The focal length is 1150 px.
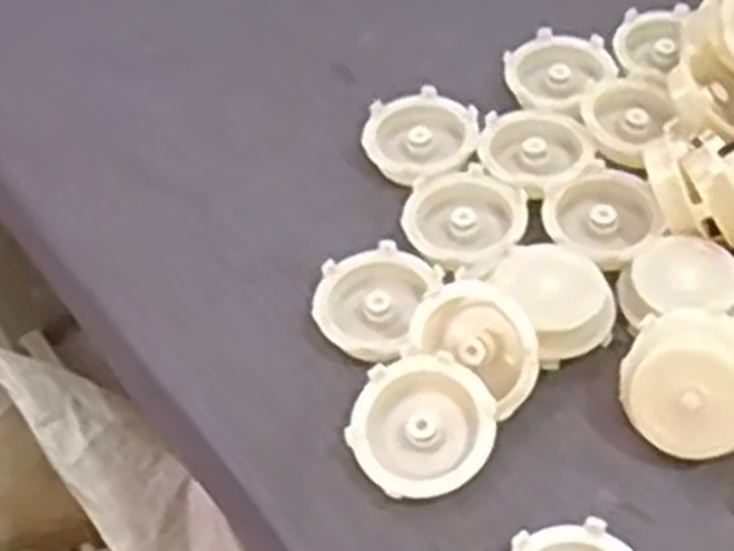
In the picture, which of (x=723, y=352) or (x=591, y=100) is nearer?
(x=723, y=352)

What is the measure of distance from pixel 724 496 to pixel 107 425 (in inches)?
13.64

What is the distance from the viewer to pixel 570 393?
19.41 inches

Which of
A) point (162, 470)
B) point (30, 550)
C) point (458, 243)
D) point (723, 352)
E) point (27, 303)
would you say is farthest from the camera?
point (27, 303)

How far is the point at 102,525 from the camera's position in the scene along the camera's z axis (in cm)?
63.8

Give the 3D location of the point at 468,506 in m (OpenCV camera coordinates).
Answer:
(0.041, 0.093, 0.463)

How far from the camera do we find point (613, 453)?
0.472 m

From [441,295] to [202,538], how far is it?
0.235 metres

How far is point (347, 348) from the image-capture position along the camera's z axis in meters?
0.509

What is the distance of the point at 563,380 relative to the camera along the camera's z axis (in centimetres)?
49.7

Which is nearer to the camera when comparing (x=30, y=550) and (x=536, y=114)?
(x=536, y=114)

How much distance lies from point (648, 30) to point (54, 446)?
15.71 inches

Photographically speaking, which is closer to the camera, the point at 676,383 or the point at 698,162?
the point at 676,383

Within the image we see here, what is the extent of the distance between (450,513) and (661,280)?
14.3cm

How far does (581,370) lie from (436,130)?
17.1cm

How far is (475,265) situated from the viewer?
525mm

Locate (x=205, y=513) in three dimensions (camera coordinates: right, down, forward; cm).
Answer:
(-8.9, 13.2, 64.5)

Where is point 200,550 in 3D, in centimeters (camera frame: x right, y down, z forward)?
(-9.1, 15.0, 63.8)

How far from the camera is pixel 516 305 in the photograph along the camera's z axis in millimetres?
474

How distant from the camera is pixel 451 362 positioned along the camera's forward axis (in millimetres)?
477

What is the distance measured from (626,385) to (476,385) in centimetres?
6.1

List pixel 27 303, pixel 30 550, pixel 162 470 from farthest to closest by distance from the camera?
pixel 27 303 → pixel 30 550 → pixel 162 470

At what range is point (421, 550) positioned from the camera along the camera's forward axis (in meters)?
0.453
